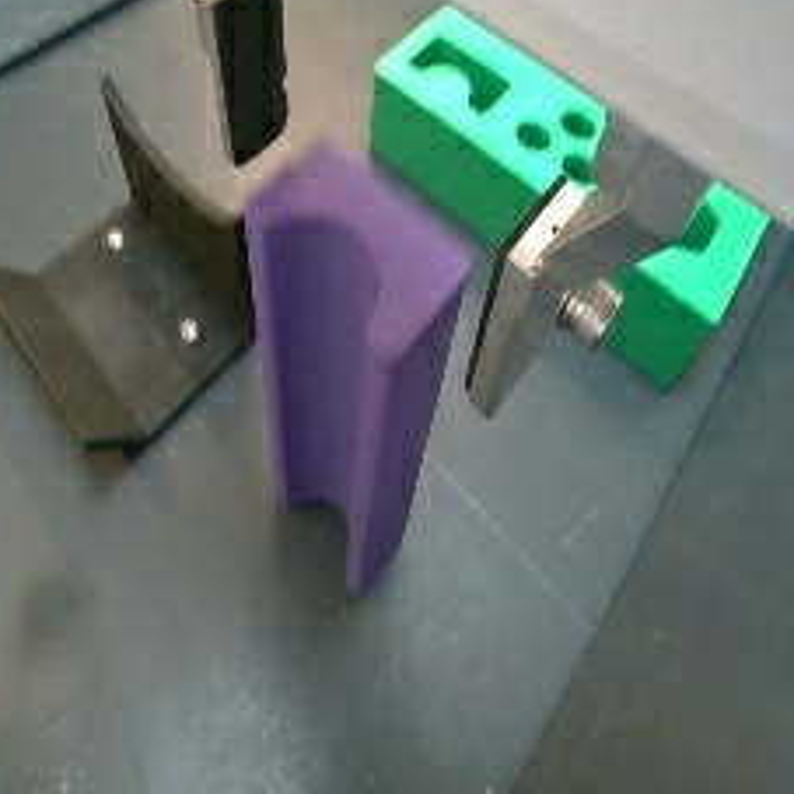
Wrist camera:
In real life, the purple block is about 5.7 in long.
